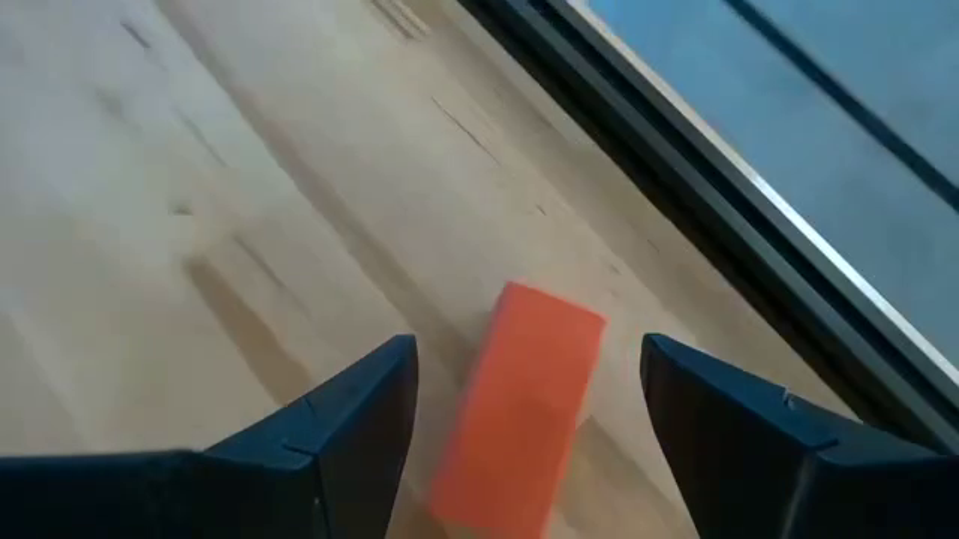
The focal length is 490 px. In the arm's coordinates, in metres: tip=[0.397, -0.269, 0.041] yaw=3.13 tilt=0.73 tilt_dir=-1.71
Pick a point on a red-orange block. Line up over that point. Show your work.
Red-orange block: at (525, 397)
Where the gripper would land: (524, 365)
Error right in the picture ≈ 0.000 m
Error up in the picture ≈ -0.008 m
Picture right, in the arm's axes = (cos(yaw), sin(yaw)) = (cos(3.13), sin(3.13)) = (-1.000, 0.012)
Picture up, in the arm's axes = (-sin(yaw), cos(yaw)) = (-0.012, -1.000)
Move = error right × picture right + error up × picture up = 0.000 × (-1.000, 0.012) + (-0.008) × (-0.012, -1.000) = (0.000, 0.008) m
Goal = tip + move = (0.397, -0.269) + (0.000, 0.008) = (0.397, -0.261) m
Length of the move = √(0.000² + 0.008²) = 0.008 m
Lined up before the move (within 0.02 m)? 0.008 < 0.02, so yes
